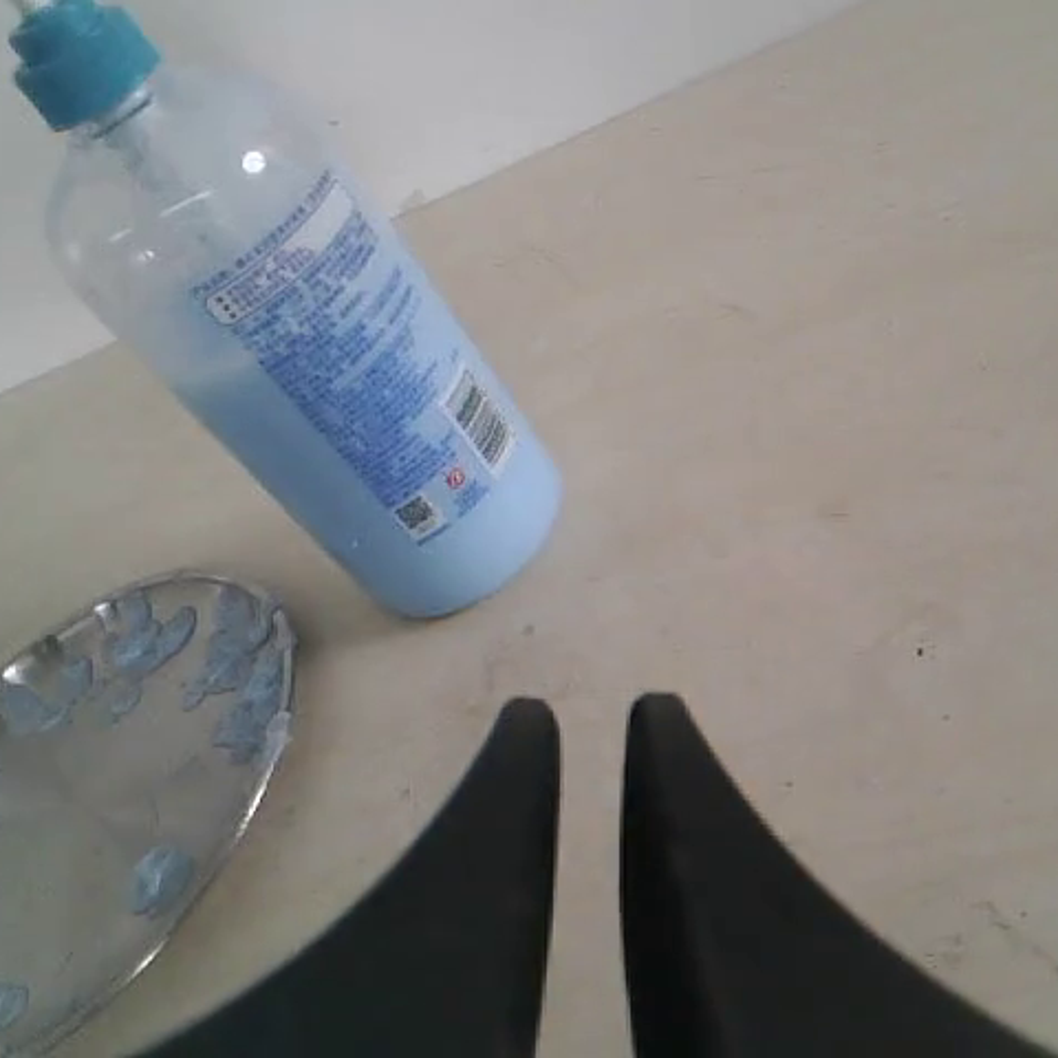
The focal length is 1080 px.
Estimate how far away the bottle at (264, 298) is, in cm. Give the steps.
True span ≈ 8.0 cm
Endpoints: (169, 386), (367, 204)
Span in pixels = sqrt((367 - 169)^2 + (386 - 204)^2) = 269 px
Distance = focal length * true span / span in pixels = 1080 * 8.0 / 269 = 32.1 cm
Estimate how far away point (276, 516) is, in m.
0.50
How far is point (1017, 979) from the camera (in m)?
0.23
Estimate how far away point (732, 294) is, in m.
0.46
